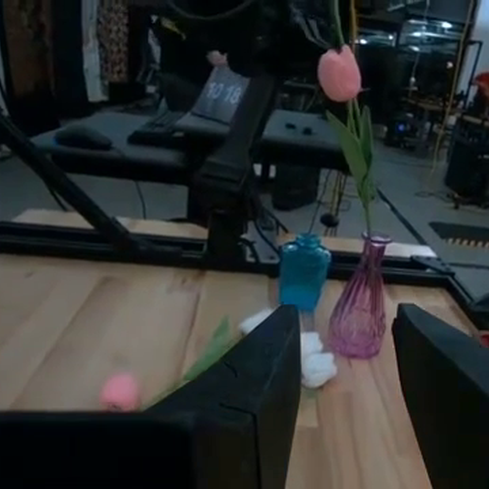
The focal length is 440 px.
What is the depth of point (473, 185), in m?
4.507
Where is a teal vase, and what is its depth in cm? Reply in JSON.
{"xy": [304, 273], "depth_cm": 57.2}
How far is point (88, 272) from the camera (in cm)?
61.3
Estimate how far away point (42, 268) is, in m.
0.607
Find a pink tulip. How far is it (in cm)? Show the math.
Pixel: (340, 74)
Edges: (330, 49), (347, 100)
Apparent span = √((347 - 330)² + (100 - 49)²) = 54 px
Actual span ≈ 4.9 cm
Depth = focal length × actual span / apparent span = 440 × 4.9 / 54 = 39.9 cm
